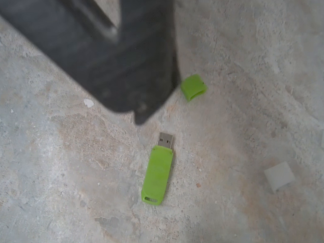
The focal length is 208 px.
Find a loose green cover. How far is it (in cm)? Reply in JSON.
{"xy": [192, 87], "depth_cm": 18.9}
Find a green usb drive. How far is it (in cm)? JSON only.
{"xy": [158, 174], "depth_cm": 16.9}
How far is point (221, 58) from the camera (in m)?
0.205
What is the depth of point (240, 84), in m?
0.199
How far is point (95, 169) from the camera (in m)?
0.176
